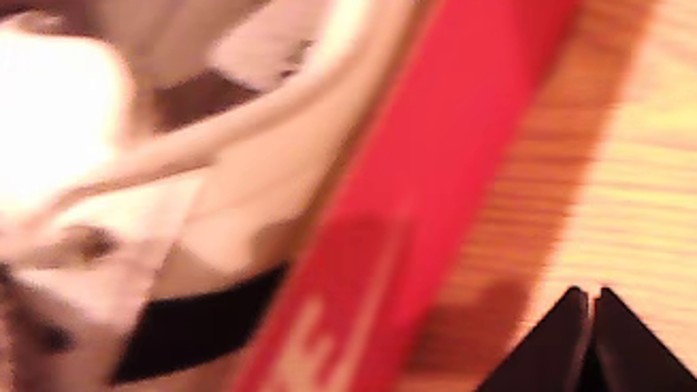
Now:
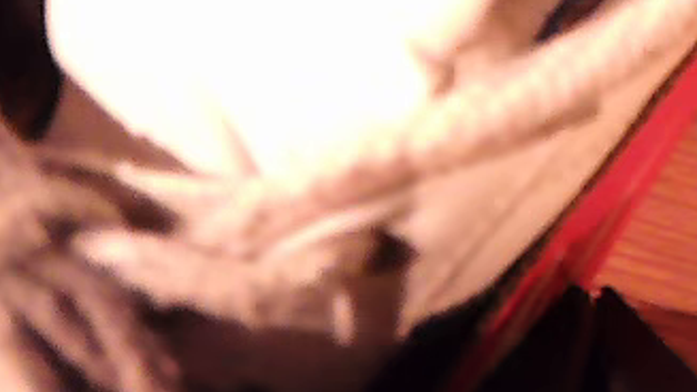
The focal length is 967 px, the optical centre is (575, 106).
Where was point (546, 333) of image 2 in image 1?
on the gripper
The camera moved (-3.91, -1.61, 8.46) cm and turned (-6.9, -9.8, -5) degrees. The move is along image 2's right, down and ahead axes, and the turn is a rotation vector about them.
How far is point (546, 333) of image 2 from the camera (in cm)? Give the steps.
Same point in image 1: it moves with the camera, so can't triangulate
Depth by eye ≈ 11.3 cm
